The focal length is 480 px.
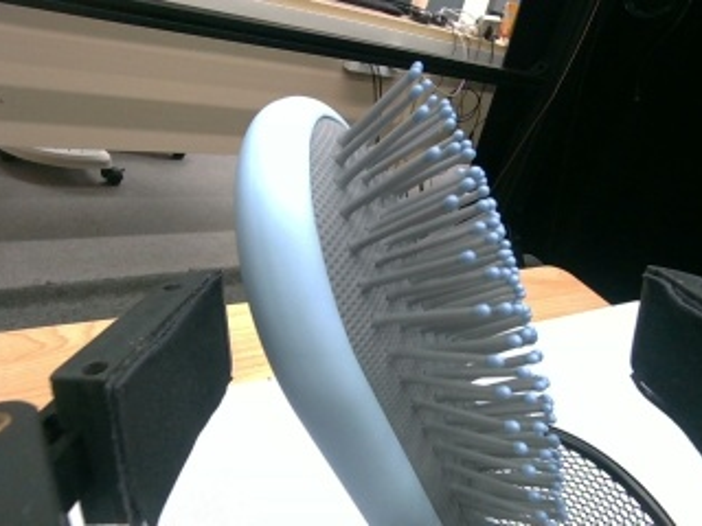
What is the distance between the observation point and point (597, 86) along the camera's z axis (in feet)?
3.954

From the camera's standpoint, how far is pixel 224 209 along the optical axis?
1708 mm

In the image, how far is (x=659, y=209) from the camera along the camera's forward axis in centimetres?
118.5

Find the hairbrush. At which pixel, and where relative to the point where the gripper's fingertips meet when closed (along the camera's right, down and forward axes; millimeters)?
(356, 329), offset (-16, 2, -48)

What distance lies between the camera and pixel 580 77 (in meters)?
1.185

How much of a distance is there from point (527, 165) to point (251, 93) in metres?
0.759

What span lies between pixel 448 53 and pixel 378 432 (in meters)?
1.484

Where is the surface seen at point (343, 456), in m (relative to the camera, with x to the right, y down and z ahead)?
(-0.001, 0.030, 0.074)

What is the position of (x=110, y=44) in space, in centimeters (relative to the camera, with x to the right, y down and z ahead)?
(-51.6, -47.1, 105.6)

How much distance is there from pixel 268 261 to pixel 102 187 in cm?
180.3

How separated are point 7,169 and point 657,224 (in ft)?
6.484

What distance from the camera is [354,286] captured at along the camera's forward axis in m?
0.060

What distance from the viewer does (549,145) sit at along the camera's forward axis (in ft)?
4.158

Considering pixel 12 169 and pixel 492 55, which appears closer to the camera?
pixel 492 55

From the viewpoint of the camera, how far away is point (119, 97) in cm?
113.0

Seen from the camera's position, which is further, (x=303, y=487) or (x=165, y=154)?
(x=165, y=154)

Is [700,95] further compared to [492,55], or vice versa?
[492,55]

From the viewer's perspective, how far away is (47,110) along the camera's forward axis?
1.090 metres
